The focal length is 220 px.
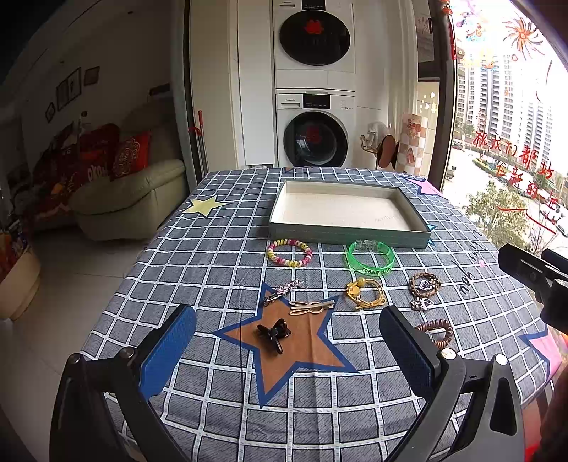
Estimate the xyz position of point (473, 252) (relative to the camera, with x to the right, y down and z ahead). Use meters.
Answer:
(0.383, 0.019, 0.327)

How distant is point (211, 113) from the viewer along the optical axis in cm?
113.1

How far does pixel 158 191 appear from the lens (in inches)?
43.07

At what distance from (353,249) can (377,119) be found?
1.564 meters

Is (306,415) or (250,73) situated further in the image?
(250,73)

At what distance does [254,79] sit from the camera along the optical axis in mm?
1255

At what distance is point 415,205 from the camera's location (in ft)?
1.597

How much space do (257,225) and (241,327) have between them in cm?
22.3

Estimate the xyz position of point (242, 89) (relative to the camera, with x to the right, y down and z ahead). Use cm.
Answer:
(-32.2, -112.7, 130.4)

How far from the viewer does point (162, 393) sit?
0.537 ft

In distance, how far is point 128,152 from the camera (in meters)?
1.297

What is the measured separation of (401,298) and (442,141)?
1340 mm

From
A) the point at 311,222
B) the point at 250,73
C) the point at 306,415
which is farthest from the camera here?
the point at 250,73

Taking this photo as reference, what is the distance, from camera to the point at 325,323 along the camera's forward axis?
24.4 centimetres

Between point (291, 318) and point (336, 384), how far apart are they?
97 mm

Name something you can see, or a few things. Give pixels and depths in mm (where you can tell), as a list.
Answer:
- pale gold clip (311, 306): 260 mm
- silver star hair clip (282, 290): 282 mm
- pink-and-yellow beaded bracelet (289, 252)
- brown braided bracelet (424, 284)
- translucent green bangle (370, 256)
- shallow rectangular tray (346, 233): 349 mm

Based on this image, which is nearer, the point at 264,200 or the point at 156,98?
the point at 264,200

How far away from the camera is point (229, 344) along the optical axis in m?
0.221
